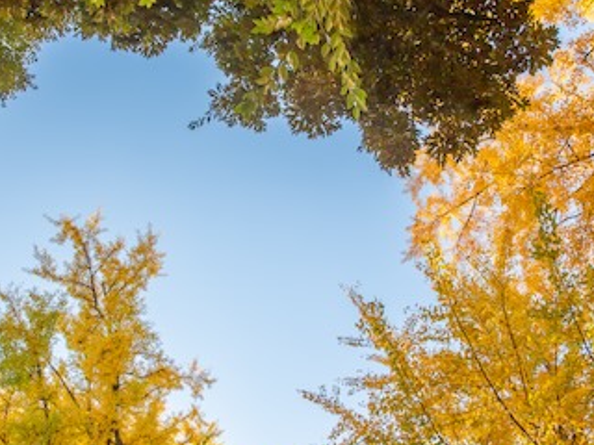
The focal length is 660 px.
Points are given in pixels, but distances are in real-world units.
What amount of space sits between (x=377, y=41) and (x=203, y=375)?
501cm

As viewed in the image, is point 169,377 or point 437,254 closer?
point 437,254

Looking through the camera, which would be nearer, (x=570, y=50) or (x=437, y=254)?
(x=437, y=254)

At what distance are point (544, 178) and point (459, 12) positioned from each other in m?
4.44

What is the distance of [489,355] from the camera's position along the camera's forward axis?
4.15 meters

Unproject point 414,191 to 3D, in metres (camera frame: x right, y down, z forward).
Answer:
(1.89, -0.50, 10.73)

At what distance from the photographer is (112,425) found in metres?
6.69

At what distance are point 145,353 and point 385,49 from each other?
15.2 ft

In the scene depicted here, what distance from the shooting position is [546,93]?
9.00 m

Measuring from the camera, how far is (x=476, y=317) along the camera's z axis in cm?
429

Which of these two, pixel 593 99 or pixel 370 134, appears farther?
pixel 593 99

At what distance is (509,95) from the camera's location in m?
4.98

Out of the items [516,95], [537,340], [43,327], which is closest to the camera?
[537,340]

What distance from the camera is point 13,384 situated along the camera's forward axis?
6.45 metres

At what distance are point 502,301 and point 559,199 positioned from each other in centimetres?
477

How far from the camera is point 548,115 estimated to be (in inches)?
339

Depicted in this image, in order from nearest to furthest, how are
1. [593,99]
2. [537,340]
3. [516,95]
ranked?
[537,340] < [516,95] < [593,99]

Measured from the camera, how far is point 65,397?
6966 millimetres

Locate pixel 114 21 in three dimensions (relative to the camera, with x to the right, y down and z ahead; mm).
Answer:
(-1492, -1641, 5261)

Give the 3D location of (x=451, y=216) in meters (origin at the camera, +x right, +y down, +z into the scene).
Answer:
(2.27, -0.10, 9.79)

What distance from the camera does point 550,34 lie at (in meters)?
4.73

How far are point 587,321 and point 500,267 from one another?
679 mm

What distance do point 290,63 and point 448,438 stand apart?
9.41 ft
